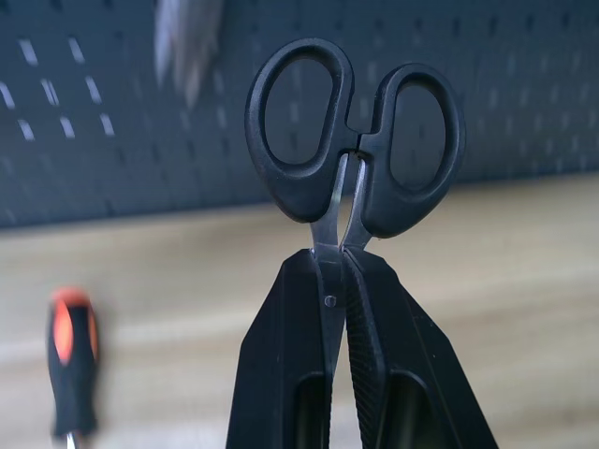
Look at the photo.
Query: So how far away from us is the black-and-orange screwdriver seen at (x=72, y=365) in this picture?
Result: I'd say 7.9in.
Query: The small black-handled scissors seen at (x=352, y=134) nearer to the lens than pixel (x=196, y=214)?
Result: Yes
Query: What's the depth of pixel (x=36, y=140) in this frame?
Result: The depth is 9.3in.
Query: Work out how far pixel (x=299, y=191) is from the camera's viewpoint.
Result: 3.8in from the camera.
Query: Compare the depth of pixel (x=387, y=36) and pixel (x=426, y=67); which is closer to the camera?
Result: It looks like pixel (x=426, y=67) is nearer.
